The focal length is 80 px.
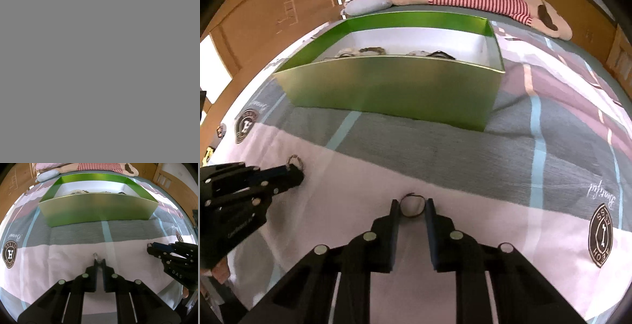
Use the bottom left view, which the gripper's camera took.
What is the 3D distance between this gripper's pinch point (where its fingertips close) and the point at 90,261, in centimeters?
1.4

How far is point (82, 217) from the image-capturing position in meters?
0.15

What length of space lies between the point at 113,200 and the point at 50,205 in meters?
0.12

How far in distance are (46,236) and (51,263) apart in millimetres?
66

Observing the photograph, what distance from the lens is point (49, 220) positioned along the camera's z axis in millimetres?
133

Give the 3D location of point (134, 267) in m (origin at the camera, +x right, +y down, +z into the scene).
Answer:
(0.066, 0.049, 0.126)

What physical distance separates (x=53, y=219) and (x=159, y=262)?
0.841 ft

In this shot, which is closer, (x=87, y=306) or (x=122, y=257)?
(x=87, y=306)

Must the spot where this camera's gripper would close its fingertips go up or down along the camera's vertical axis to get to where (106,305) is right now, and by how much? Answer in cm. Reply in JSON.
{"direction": "down", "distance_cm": 6.7}

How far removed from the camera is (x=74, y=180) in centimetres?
21.0

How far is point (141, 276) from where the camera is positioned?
0.12 meters

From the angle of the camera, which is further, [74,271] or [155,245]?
[155,245]

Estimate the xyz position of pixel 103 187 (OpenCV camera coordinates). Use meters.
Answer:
(0.019, -0.227, 0.261)

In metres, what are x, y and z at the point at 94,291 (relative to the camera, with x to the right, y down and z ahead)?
(-0.005, 0.049, 0.065)

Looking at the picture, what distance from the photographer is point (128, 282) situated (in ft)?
0.23

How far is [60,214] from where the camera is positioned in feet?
0.42

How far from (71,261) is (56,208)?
0.10 metres

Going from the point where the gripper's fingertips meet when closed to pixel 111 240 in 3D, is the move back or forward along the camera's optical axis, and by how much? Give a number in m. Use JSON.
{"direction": "forward", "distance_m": 0.020}

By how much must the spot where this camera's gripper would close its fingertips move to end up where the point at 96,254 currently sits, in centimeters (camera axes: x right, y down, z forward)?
(-0.5, -1.2, 0.2)

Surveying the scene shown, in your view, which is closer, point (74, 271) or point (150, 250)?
point (74, 271)

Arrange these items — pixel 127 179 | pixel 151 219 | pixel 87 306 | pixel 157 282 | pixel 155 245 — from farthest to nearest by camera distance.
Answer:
pixel 127 179 → pixel 151 219 → pixel 155 245 → pixel 157 282 → pixel 87 306

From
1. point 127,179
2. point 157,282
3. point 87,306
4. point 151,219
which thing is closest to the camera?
point 87,306

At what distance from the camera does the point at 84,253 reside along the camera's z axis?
0.13m

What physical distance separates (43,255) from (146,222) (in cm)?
27.0

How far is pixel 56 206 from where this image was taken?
0.358 feet

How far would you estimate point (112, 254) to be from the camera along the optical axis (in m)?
0.14

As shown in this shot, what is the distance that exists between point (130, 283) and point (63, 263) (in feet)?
0.36
